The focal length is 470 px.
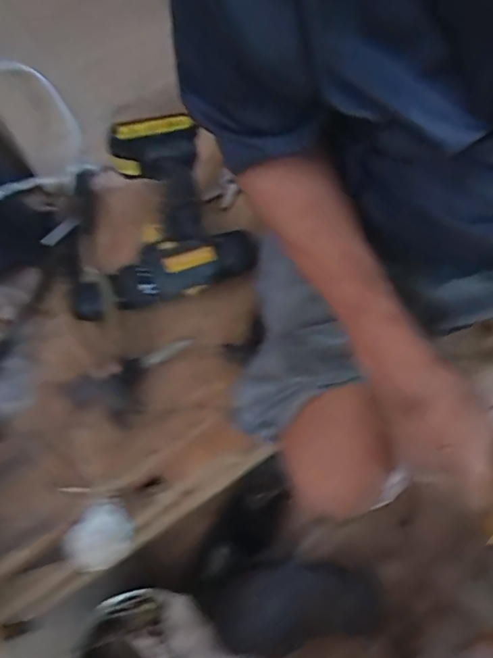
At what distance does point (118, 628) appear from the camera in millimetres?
636

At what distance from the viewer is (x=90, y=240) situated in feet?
1.90

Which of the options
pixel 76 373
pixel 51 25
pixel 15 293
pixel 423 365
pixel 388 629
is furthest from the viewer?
pixel 388 629

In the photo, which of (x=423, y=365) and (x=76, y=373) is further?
(x=76, y=373)

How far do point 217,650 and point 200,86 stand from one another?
1.970 feet

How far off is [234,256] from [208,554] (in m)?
0.42

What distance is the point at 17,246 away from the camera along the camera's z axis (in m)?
0.58

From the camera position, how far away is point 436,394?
327mm

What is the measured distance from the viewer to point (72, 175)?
57.6 cm

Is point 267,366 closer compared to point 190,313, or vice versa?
point 267,366

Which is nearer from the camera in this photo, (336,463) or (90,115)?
(336,463)

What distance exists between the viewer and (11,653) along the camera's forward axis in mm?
605

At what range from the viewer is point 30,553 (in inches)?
17.61

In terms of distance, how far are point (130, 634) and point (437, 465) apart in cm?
52.1

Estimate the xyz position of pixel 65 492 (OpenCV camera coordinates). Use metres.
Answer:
(-0.172, 0.156, 0.442)

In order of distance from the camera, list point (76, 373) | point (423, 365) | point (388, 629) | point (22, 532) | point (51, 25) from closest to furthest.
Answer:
point (423, 365), point (51, 25), point (22, 532), point (76, 373), point (388, 629)

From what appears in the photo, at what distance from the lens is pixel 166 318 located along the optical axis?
0.52 meters

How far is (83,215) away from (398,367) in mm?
435

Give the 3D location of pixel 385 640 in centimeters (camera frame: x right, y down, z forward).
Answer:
(19.4, 43.5, 65.1)

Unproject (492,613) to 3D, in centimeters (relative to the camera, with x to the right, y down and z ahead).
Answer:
(35.4, 40.9, 67.1)

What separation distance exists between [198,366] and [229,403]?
2.07 inches

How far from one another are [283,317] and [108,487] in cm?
23.9

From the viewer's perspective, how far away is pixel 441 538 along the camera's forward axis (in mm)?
722
